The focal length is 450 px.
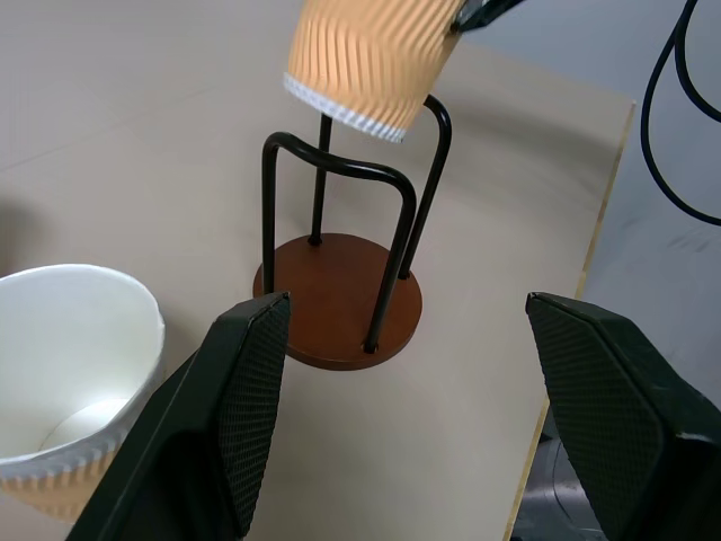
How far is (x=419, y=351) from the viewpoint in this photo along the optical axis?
0.259 meters

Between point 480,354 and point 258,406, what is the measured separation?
0.207 metres

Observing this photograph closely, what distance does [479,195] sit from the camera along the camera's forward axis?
14.77 inches

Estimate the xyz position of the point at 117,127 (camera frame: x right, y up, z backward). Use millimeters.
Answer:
(-208, 124, -377)

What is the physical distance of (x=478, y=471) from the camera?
0.716ft

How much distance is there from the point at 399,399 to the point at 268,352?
16.5cm

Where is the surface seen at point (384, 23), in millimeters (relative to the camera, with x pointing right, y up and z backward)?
(9, 90, -159)

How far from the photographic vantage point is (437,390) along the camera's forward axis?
0.244 m

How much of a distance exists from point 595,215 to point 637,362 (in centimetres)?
35.2

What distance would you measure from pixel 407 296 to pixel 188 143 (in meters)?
0.234

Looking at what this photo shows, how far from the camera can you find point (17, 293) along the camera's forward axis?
151 millimetres

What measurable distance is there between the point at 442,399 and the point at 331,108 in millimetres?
159

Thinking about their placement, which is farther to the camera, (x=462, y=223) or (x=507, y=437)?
(x=462, y=223)

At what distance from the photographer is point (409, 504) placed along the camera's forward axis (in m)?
0.203

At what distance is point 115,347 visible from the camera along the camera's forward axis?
0.179m

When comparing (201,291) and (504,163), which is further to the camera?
(504,163)

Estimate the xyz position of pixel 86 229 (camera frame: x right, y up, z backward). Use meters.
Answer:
(-0.182, 0.029, -0.293)

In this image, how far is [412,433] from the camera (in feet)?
0.742

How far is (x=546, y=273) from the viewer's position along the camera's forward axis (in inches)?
12.54

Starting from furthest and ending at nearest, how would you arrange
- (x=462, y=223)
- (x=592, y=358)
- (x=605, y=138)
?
(x=605, y=138), (x=462, y=223), (x=592, y=358)

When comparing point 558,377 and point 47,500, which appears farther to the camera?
point 47,500

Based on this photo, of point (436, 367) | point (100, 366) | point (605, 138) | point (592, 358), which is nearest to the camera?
point (592, 358)

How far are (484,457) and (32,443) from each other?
0.204 m
